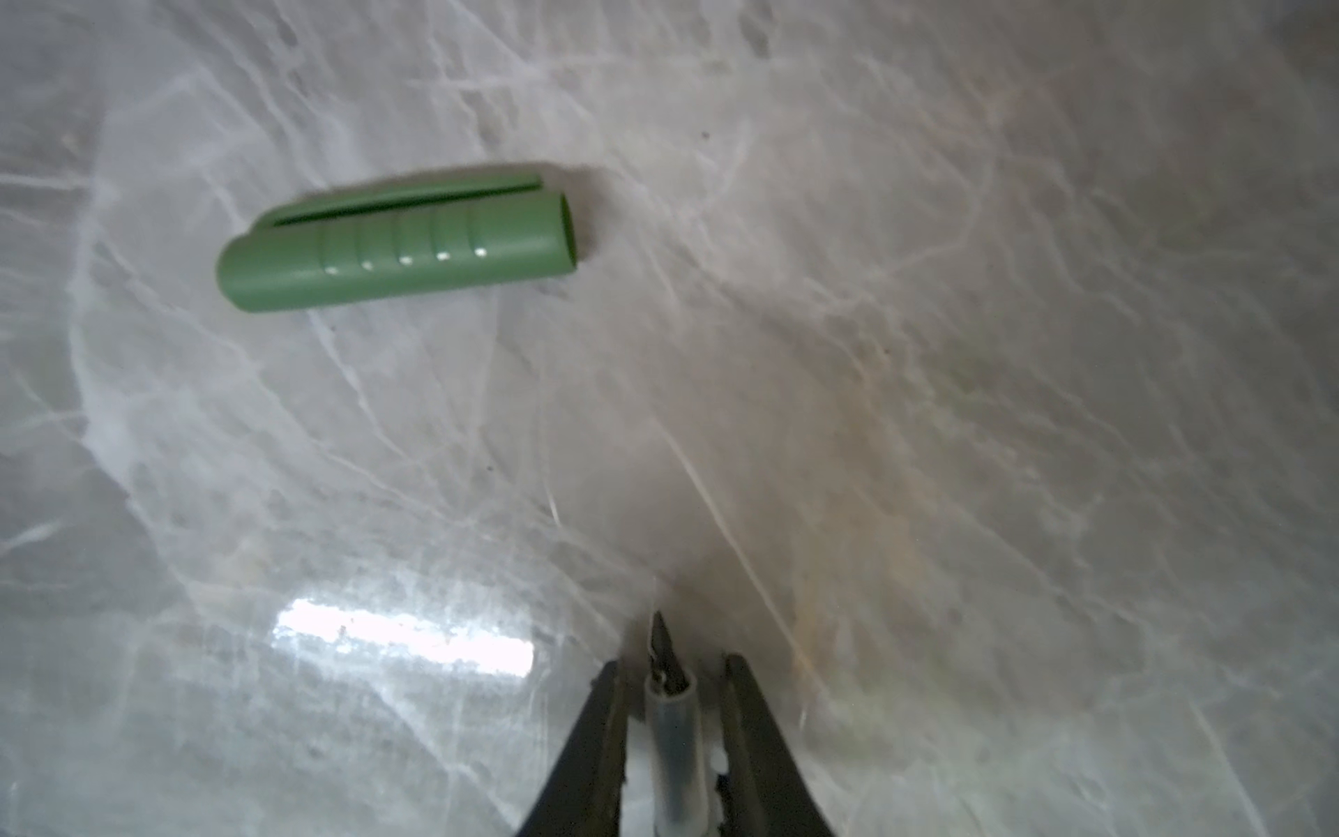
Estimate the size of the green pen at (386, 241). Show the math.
Actual size ≈ 5.8 cm
Edges: (217, 264), (570, 217)
Apparent size = sqrt((570 - 217)^2 + (264 - 217)^2) = 356 px
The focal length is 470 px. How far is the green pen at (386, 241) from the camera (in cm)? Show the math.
Distance = focal length * actual size / apparent size = 470 * 5.8 / 356 = 7.7 cm
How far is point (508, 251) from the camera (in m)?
0.078
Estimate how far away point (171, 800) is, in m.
0.099
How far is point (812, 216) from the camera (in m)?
0.087
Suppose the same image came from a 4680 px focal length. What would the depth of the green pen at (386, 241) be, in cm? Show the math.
Distance = focal length * actual size / apparent size = 4680 * 5.8 / 356 = 76.2 cm
